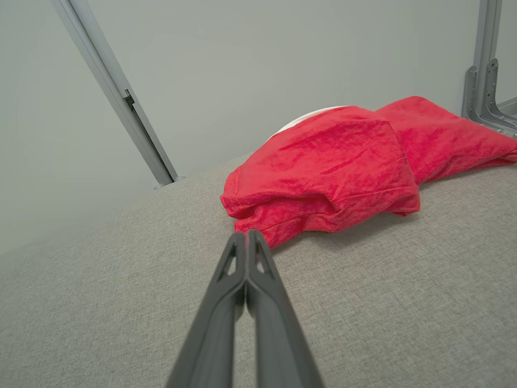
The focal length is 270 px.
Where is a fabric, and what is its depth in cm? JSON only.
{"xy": [338, 171], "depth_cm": 22.2}
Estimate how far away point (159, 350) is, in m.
0.199
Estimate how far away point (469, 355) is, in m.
0.143
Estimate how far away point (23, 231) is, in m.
0.832
